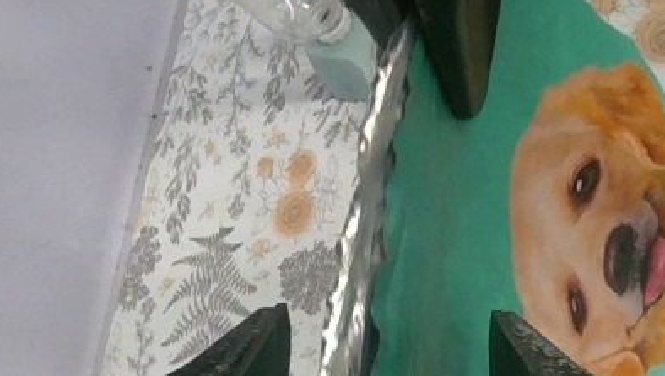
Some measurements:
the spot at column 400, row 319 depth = 13.4 cm
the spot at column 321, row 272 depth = 57.6 cm
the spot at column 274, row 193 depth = 63.0 cm
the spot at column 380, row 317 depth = 12.8 cm
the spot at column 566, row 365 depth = 10.6 cm
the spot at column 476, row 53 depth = 14.8 cm
